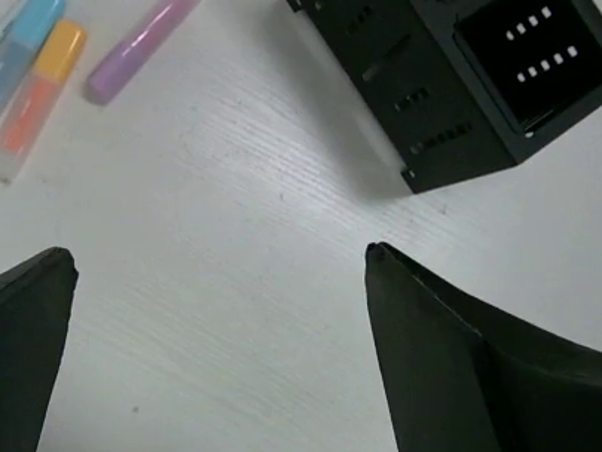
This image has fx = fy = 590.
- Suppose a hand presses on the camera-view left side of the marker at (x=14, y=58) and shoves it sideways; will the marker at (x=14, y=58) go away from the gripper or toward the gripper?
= toward the gripper
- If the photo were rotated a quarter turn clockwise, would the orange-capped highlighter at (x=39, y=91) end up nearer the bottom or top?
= top
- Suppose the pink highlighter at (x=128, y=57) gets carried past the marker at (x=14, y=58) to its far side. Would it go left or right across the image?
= left
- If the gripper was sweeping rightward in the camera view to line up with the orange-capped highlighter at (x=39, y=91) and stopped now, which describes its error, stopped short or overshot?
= overshot
